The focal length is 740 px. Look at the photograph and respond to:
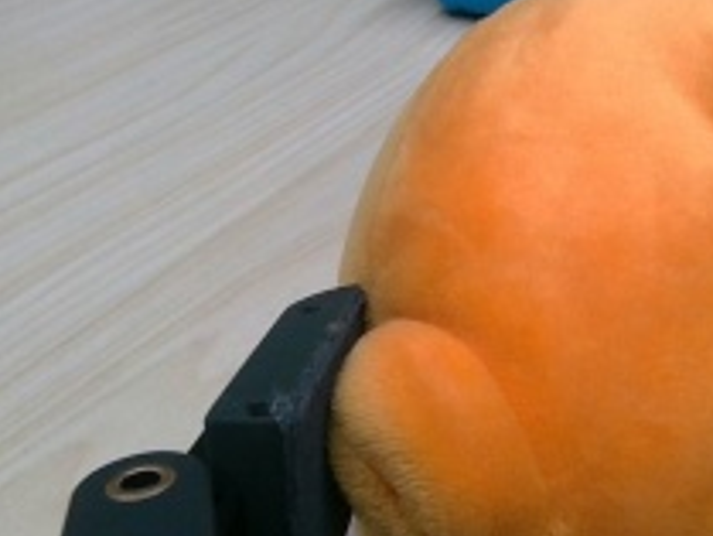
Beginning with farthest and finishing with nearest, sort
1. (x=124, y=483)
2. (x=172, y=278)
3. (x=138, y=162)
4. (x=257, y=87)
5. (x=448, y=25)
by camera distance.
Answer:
(x=448, y=25) → (x=257, y=87) → (x=138, y=162) → (x=172, y=278) → (x=124, y=483)

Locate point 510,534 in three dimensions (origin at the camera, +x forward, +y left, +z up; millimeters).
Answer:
(74, -16, -27)

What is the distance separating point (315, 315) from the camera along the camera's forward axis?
3.57 inches

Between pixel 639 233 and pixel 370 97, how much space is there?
221mm

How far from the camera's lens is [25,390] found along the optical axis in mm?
201

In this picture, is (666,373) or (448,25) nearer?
(666,373)

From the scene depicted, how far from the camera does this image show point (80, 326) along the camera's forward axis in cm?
21.6

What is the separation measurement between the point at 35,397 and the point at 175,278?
0.047 meters

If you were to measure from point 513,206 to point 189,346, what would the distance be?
140 millimetres

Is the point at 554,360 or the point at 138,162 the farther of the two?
the point at 138,162

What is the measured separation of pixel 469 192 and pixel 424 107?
0.018 metres

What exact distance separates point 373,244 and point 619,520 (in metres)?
0.044

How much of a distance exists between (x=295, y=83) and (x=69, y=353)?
14.2cm

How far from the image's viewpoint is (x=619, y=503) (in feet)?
0.240

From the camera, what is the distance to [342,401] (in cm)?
7.9

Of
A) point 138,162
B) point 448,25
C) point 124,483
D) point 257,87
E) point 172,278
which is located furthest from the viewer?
point 448,25

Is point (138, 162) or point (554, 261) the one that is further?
point (138, 162)

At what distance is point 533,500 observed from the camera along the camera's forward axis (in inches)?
2.91

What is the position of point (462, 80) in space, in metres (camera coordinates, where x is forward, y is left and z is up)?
(0.092, -0.013, 0.023)

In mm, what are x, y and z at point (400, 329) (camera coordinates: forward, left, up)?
(82, -5, -7)

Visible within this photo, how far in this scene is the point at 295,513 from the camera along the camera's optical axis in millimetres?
71

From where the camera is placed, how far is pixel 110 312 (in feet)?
0.714

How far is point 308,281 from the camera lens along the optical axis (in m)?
0.216
